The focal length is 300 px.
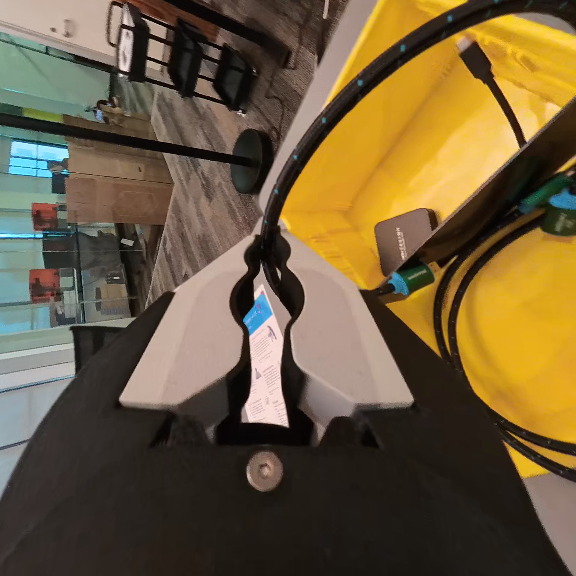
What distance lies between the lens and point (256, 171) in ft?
5.35

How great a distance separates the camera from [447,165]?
277 millimetres

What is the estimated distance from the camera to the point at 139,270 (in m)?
4.57

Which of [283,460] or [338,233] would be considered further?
[338,233]

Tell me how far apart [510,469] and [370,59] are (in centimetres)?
27.6

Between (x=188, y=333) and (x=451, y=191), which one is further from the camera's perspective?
(x=451, y=191)

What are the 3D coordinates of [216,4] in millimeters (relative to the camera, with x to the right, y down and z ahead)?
(-521, -2071, 1962)

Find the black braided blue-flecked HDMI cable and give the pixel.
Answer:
[365,72]

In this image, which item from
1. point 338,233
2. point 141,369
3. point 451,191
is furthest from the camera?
point 338,233

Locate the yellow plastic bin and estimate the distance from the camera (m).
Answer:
[392,160], 0.317 m

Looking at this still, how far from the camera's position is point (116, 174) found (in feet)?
8.64

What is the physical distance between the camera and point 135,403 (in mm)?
63

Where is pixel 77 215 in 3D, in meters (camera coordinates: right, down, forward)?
(-2.077, -0.719, 2.715)

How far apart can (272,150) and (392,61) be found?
167.5 cm

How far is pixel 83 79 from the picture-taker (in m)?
3.47

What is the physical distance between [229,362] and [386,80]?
0.28m

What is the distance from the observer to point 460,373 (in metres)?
0.26

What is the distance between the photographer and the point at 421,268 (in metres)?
0.24

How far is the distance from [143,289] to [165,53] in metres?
3.12
